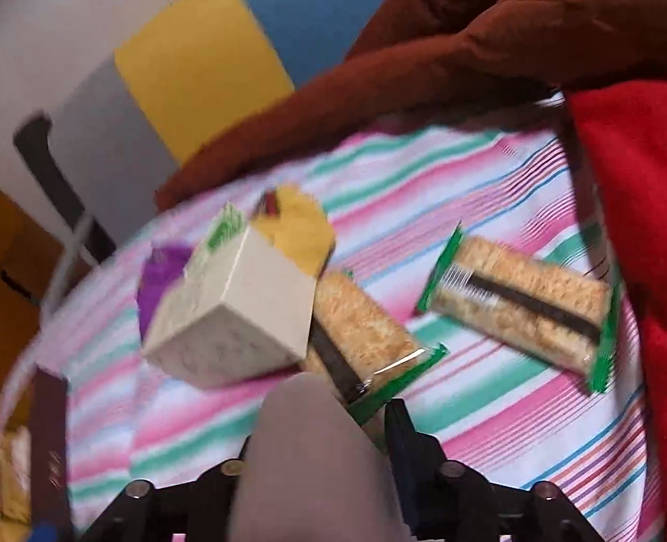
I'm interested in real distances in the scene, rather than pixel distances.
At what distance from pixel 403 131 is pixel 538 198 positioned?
0.492ft

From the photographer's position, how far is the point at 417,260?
0.652 feet

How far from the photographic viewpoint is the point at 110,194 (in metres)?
0.818

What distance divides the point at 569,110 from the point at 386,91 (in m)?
0.153

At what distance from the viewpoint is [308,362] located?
6.39 inches

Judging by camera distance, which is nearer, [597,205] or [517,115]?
[597,205]

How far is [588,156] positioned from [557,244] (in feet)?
0.252

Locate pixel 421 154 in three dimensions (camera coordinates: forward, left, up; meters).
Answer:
(0.262, -0.074, 0.103)

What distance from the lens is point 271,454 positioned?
75 millimetres

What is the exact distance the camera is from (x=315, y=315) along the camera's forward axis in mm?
178

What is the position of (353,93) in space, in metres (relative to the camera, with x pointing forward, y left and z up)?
(0.246, -0.016, 0.153)

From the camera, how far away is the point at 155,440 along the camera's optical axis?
0.591 ft

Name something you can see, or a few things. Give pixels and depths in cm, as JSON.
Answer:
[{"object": "white block", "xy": [327, 505], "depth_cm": 6.2}, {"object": "cracker packs", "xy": [518, 307], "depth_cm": 13.8}]

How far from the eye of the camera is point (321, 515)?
0.059m

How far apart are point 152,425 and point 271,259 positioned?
0.509 feet

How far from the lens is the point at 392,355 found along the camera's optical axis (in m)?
0.149

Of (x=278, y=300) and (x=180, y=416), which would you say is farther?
(x=180, y=416)

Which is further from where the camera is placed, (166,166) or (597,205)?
(166,166)
